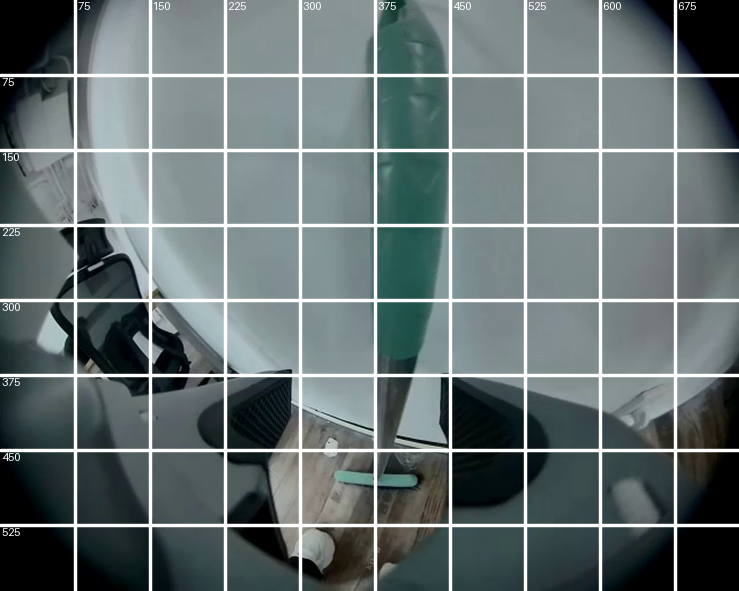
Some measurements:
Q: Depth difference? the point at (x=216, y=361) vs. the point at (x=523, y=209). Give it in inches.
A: 33 inches
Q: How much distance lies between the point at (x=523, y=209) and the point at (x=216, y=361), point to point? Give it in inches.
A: 58 inches
